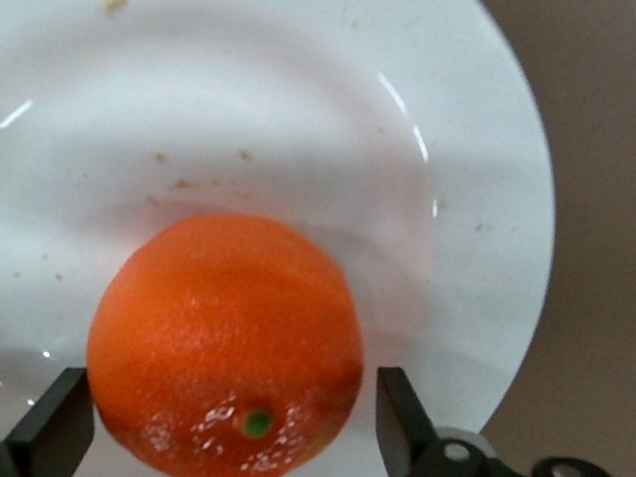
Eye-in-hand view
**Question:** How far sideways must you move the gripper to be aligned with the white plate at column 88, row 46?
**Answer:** 3.5 cm left

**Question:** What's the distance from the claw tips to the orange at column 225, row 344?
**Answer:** 5.0 cm

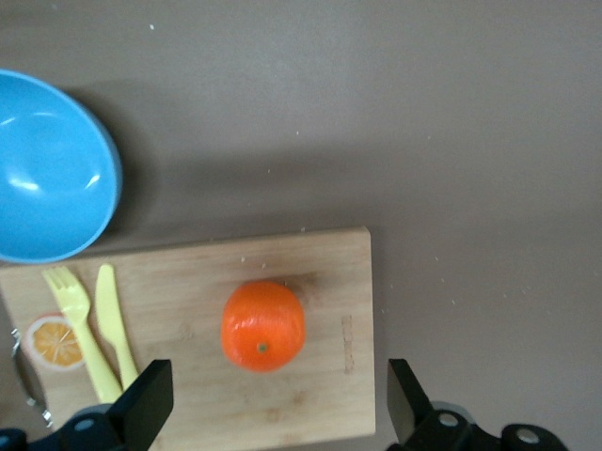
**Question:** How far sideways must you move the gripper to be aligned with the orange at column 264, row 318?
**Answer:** 2.1 cm left

